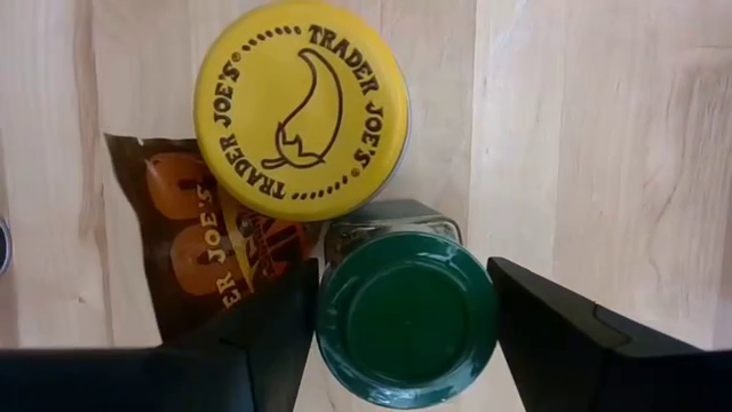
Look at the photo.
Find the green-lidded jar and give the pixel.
(407, 317)
